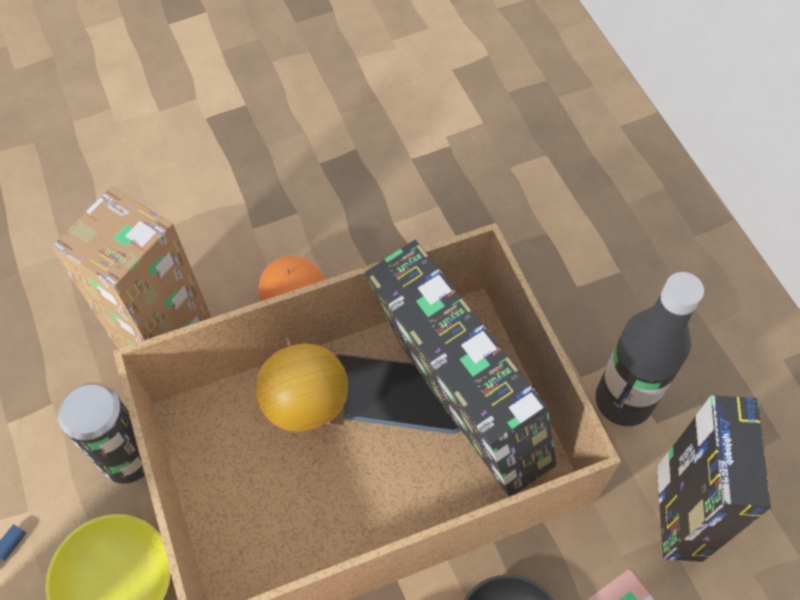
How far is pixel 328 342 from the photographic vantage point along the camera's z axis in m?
0.964

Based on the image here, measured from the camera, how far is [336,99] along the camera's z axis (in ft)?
3.690

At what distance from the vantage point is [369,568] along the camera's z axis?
0.765 meters

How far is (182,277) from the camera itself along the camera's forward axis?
0.861 metres

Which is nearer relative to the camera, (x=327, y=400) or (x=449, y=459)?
(x=327, y=400)

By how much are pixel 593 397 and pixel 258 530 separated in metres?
0.359

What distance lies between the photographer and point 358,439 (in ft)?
2.993

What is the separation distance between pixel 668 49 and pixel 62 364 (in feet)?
5.411

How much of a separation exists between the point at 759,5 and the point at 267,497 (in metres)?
1.859

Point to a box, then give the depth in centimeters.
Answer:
(131,270), 78.0 centimeters

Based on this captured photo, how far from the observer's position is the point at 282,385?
31.23 inches

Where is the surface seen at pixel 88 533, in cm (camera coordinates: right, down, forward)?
(-29.1, 21.8, 85.6)

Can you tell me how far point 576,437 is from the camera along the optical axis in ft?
2.800

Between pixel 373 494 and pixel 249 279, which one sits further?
pixel 249 279

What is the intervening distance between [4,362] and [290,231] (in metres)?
0.332

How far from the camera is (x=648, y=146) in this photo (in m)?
1.087

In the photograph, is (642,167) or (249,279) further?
(642,167)

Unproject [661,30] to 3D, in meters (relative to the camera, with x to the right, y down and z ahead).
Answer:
(0.613, -0.632, 2.148)
